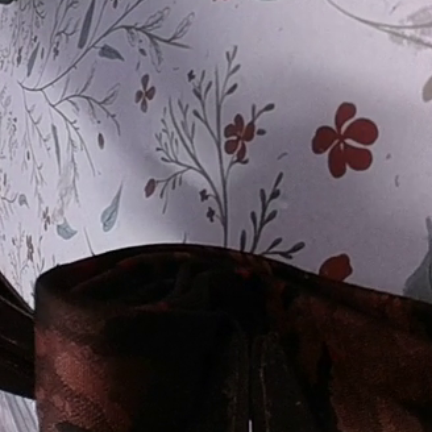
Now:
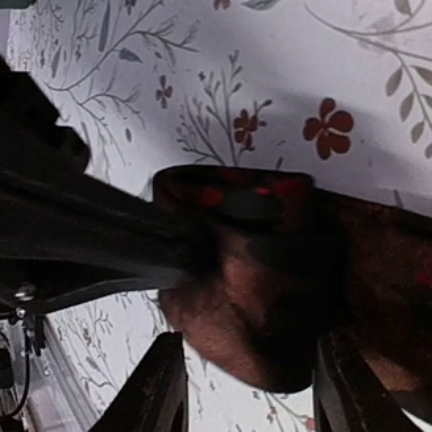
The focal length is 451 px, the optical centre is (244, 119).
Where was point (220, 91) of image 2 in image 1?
[212, 93]
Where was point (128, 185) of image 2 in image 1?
[95, 195]
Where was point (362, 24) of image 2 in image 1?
[396, 15]
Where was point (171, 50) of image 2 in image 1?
[158, 46]
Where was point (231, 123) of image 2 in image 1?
[221, 130]
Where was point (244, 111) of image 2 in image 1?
[239, 116]
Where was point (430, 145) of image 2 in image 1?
out of view
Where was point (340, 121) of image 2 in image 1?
[361, 131]
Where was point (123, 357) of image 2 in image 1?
hidden
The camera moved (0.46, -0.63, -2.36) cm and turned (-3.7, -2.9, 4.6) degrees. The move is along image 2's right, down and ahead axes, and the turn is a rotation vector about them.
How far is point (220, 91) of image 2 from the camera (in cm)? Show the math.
In image 1: (212, 93)
Lens distortion: small
Without the rotation = (212, 93) rotated by (3.7, 2.9, -4.6) degrees = (232, 66)
Shift in y = 66 − 91 = -25 px
Pixels from centre = 66 − 119 = -53 px
Depth = (focal length × move down − pixels from centre × move ahead) / shift = (451 × (-0.63) − (-53) × (-2.36)) / (-25) = (-284.13 − 125.08) / (-25) = -409.21 / (-25) = 16.4 cm
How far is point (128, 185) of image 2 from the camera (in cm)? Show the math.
In image 1: (95, 195)
Lens distortion: too large to triangulate
Depth by eye ≈ 22.3 cm
